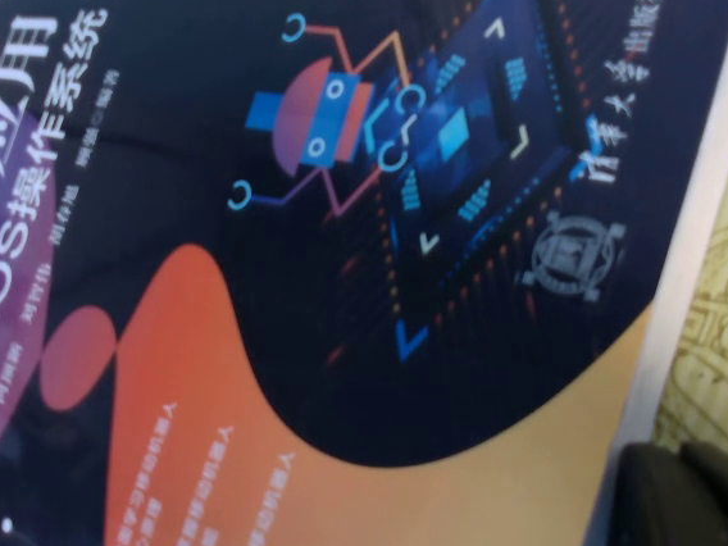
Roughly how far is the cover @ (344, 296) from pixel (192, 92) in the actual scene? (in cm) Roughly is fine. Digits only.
7
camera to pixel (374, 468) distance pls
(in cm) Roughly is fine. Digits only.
13
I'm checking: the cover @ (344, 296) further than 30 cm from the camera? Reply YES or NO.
NO
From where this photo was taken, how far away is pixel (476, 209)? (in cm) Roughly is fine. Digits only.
13
